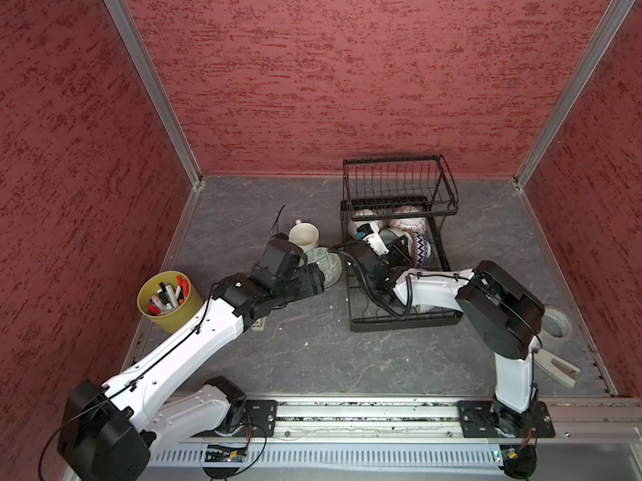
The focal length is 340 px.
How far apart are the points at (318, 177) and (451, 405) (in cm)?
81.6
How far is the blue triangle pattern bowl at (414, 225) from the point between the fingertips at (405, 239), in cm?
11.4
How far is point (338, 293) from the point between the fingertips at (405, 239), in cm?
24.2
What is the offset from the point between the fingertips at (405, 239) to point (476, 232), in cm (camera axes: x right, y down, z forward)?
25.7, -0.7, 16.8
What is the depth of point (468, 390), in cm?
79.9
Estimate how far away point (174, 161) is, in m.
1.139
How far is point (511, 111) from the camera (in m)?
1.066
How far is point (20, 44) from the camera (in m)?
0.592
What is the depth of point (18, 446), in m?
0.589
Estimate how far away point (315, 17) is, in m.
0.842
